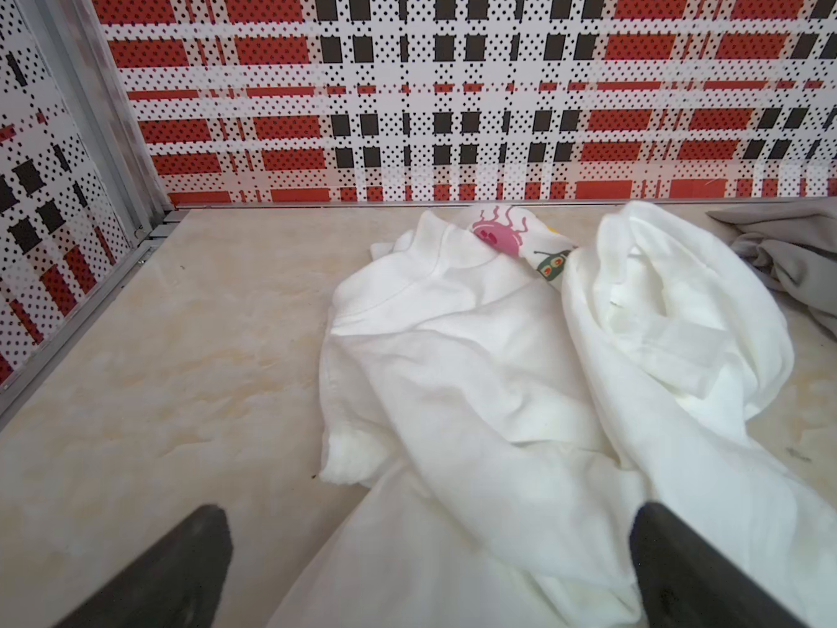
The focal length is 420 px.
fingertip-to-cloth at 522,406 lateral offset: Right 4.5 centimeters.
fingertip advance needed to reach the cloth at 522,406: 8.9 centimeters.
